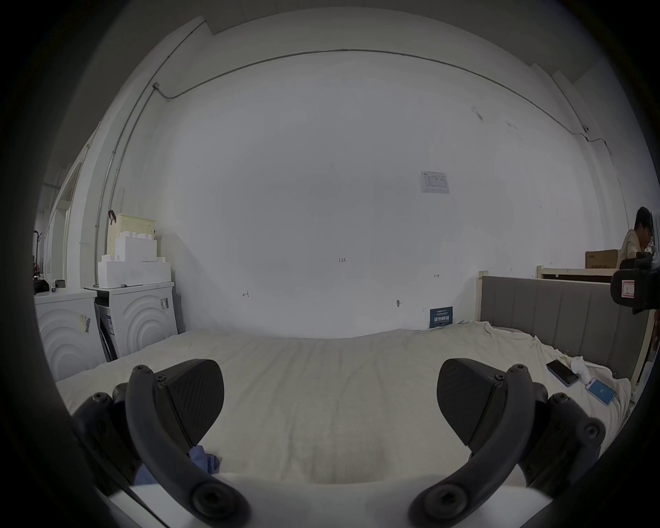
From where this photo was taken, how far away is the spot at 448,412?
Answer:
62 mm.
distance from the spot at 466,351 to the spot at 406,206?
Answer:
919 mm.
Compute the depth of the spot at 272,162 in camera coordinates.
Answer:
1213 mm.
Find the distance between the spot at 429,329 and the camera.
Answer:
1091 mm.
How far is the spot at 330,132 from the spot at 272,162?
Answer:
470 mm.
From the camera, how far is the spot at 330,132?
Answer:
1193 mm.
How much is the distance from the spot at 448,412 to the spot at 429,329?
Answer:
1226 mm.
